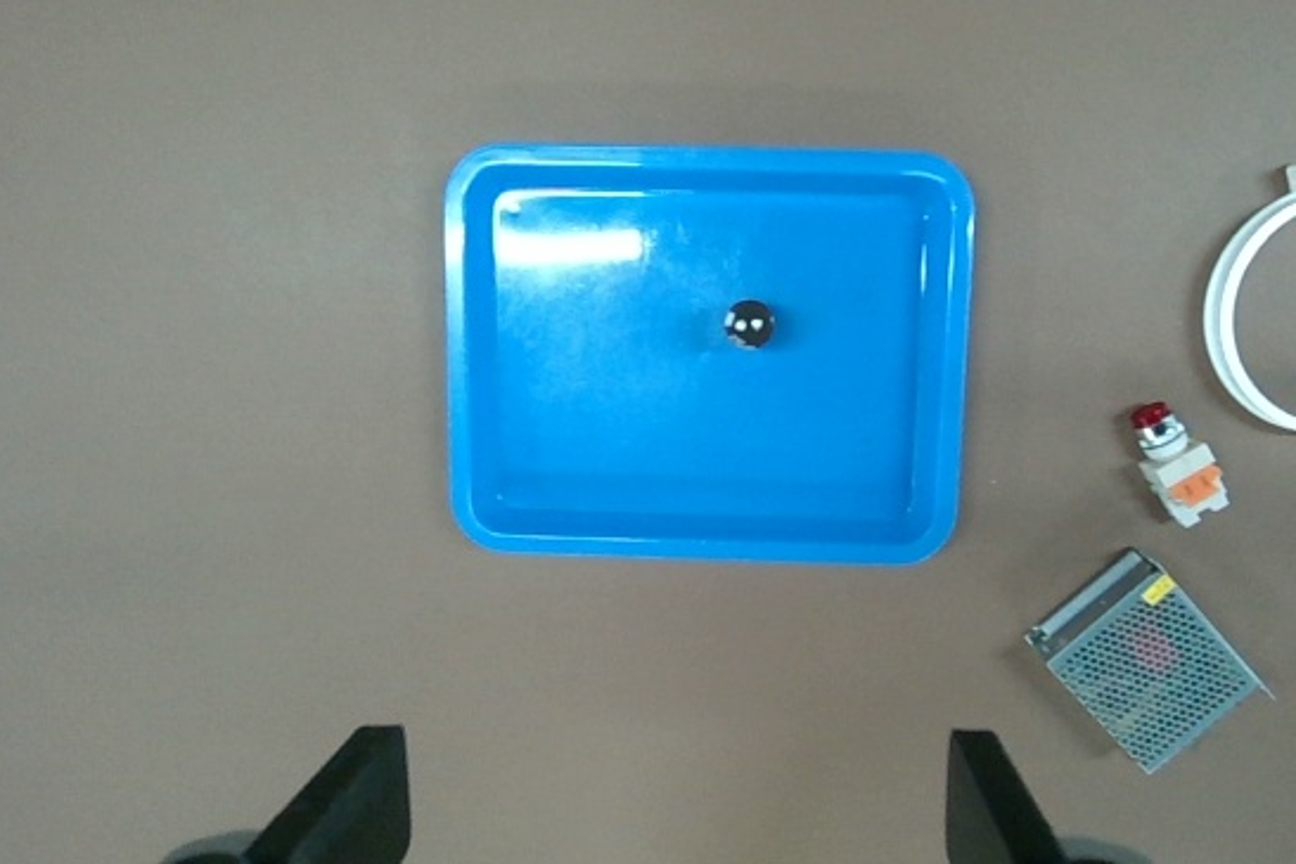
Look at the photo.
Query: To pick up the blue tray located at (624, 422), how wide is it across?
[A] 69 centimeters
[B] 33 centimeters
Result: [B]
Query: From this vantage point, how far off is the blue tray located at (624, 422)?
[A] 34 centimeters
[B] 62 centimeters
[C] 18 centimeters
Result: [B]
